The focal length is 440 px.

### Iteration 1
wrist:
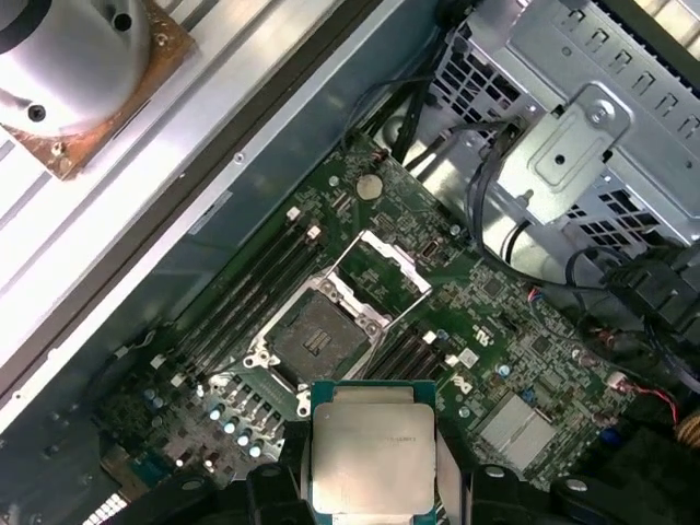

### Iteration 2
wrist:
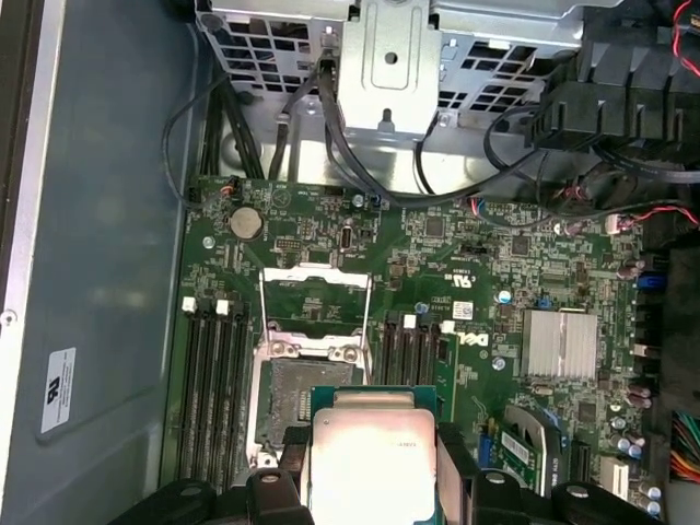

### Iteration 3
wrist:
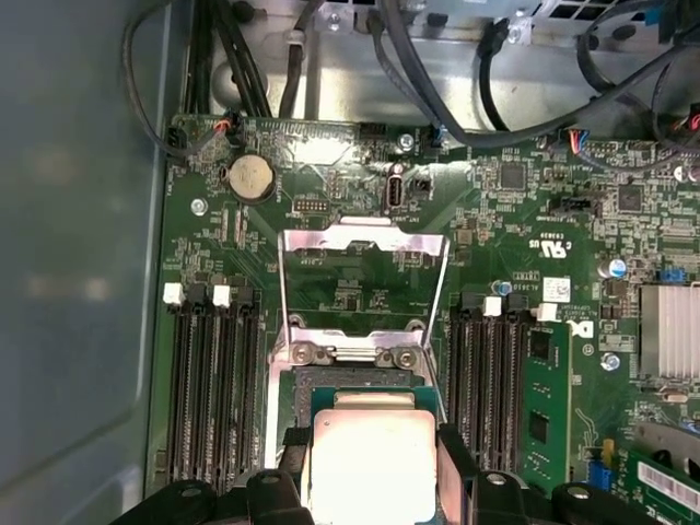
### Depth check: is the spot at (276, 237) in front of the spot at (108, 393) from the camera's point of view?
No.

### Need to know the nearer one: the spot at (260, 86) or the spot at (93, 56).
The spot at (93, 56).

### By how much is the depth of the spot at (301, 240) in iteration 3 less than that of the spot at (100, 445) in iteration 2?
4.8 cm.

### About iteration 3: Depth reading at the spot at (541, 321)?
18.4 cm.

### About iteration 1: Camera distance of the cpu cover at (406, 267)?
28.6 cm.

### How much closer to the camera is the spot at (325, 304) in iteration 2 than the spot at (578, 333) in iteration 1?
4.4 cm.

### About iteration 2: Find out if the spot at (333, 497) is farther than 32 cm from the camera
No.

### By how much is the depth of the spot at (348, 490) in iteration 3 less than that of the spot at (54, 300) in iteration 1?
21.0 cm.

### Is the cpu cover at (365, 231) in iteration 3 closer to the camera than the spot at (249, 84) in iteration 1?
Yes.

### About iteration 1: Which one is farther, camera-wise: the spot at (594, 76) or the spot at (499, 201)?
The spot at (499, 201).

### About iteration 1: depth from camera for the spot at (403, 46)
28.3 cm.

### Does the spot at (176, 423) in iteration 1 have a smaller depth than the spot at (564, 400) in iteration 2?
No.

